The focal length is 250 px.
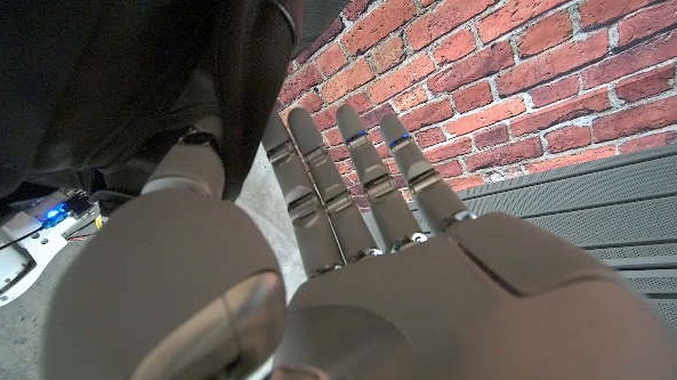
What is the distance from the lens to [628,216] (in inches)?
44.01

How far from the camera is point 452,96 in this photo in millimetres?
680

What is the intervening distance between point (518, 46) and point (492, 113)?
0.16m

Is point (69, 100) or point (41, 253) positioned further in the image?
point (41, 253)

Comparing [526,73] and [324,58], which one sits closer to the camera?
[526,73]

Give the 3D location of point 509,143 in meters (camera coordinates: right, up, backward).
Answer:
(0.477, 0.120, -0.720)

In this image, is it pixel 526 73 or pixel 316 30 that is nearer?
pixel 316 30

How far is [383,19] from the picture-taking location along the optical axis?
0.59 meters

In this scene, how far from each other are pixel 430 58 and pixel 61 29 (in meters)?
0.67

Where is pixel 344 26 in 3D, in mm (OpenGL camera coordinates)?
(13, 369, -631)

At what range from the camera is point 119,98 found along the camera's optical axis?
109 millimetres

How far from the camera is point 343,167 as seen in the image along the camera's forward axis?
1024 millimetres

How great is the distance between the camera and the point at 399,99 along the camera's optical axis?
2.400 ft

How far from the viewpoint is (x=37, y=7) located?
83 mm

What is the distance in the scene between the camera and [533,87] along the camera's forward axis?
1.977 ft

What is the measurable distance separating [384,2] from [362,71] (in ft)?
0.52

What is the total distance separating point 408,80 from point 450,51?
0.371 feet
